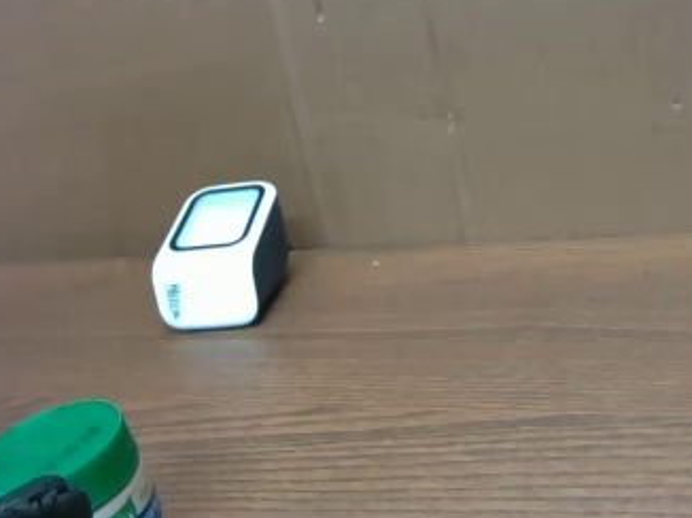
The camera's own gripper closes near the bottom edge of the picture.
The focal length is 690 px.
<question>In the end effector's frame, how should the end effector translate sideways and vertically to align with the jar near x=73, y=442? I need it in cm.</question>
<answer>It's 16.9cm left and 13.3cm down.</answer>
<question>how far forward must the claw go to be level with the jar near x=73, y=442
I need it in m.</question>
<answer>Around 0.176m forward.</answer>
